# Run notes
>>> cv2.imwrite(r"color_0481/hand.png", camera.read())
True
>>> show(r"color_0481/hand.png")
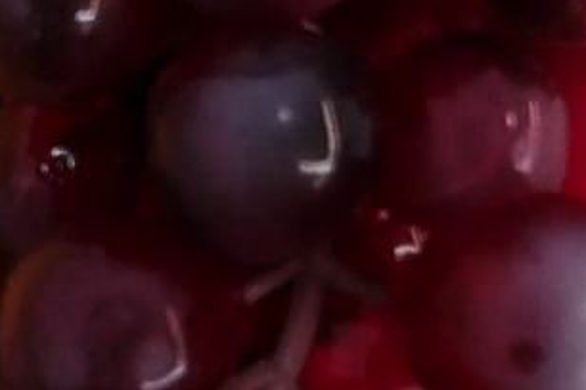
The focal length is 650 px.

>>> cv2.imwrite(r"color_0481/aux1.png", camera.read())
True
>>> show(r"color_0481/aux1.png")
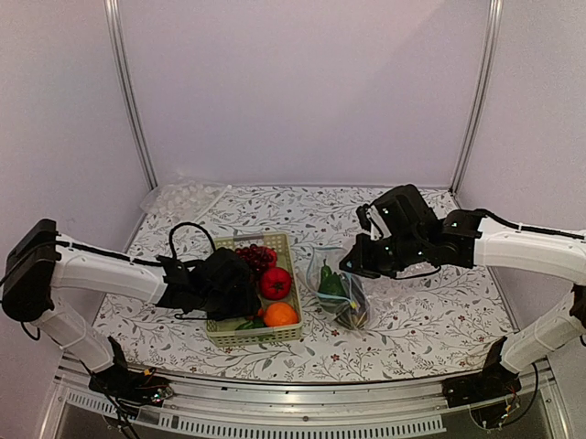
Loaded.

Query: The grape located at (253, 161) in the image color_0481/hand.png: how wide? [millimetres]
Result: 18 mm
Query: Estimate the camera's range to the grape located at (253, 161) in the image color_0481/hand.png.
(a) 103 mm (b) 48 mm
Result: (b) 48 mm
